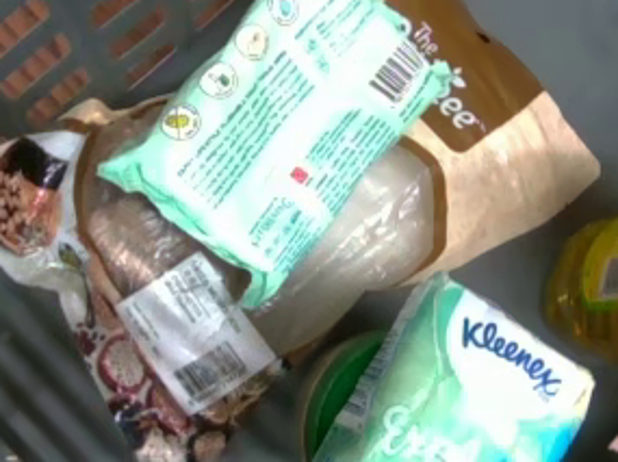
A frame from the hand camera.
From the white barcode label at (x=200, y=343) to the green wipes pack at (x=298, y=105) it is 9 centimetres.
The breadth of the white barcode label at (x=200, y=343) is about 4 centimetres.
